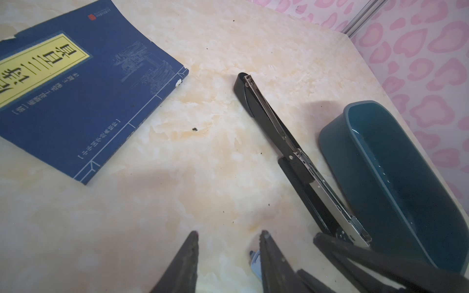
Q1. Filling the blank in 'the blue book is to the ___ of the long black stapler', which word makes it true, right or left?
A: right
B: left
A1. B

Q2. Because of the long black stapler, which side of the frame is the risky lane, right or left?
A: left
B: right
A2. B

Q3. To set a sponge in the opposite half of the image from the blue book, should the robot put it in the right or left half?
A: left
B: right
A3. B

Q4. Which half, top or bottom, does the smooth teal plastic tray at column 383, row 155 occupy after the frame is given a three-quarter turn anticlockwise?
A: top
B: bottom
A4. B

